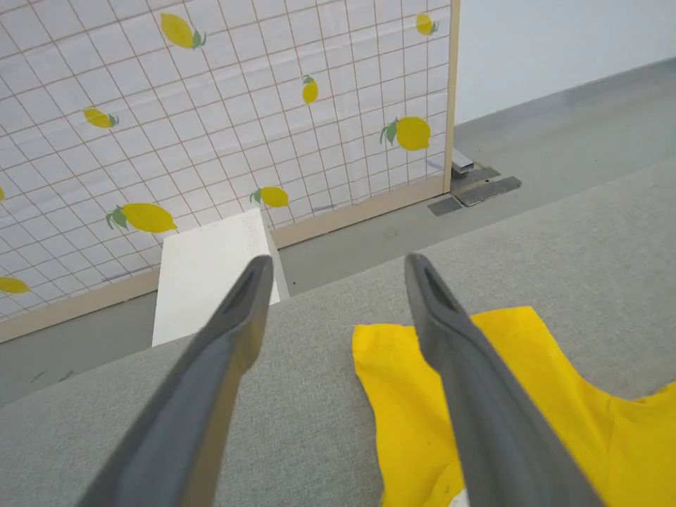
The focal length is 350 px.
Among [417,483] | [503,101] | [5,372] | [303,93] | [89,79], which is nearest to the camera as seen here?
[417,483]

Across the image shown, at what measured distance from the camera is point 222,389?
0.223 feet

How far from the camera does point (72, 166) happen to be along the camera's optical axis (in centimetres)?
58.2

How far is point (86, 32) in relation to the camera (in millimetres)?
464

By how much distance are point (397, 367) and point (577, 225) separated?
21.4 centimetres

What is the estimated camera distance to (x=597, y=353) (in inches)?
8.49

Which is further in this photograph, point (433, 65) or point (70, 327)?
point (70, 327)

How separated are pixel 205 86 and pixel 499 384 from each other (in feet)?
2.105

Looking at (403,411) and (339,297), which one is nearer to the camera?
(403,411)

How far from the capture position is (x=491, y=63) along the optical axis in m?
0.899

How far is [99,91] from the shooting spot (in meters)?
0.520

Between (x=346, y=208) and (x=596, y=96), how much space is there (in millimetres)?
983

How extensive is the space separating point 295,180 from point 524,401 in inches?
28.30

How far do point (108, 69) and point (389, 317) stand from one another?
0.575 m

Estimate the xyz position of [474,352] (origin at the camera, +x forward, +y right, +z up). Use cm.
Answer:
(7.7, 3.0, -2.2)

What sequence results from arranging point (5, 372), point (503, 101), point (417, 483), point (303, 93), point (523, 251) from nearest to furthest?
1. point (417, 483)
2. point (523, 251)
3. point (303, 93)
4. point (5, 372)
5. point (503, 101)

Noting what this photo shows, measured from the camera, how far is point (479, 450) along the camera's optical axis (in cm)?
6.3

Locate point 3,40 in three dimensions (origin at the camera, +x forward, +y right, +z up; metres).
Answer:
(0.436, -0.478, 0.304)

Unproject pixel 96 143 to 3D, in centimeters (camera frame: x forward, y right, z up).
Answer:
(56.9, -42.4, 19.3)

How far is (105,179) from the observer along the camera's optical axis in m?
0.618

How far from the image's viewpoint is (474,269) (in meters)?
0.287

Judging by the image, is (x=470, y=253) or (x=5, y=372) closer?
(x=470, y=253)

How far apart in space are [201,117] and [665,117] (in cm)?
130.1
